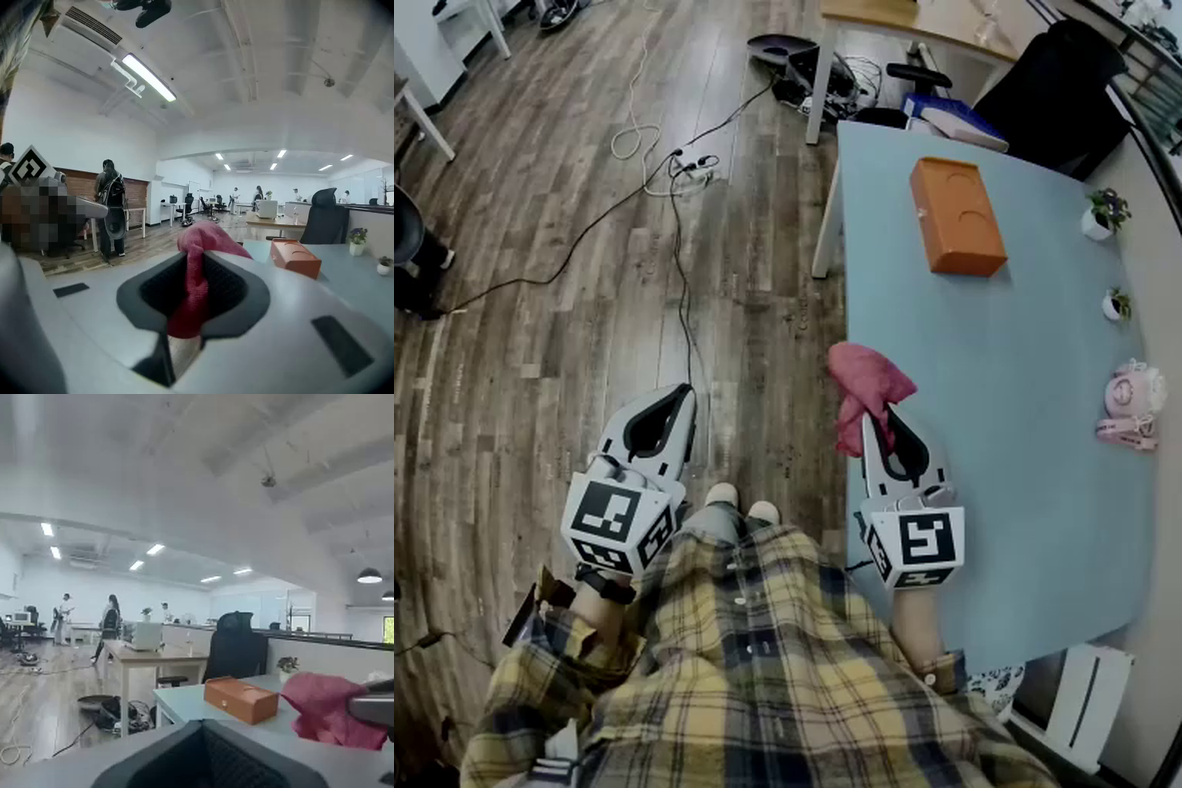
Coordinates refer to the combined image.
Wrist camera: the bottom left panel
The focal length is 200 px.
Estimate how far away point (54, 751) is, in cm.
116.4
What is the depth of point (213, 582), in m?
6.08
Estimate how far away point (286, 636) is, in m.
1.20
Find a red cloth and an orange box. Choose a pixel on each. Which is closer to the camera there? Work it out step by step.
Red cloth: pixel (338, 706), depth ≈ 19.4 cm
Orange box: pixel (240, 698), depth ≈ 61.7 cm
Compare the depths: 19.4 < 61.7
Closer: red cloth
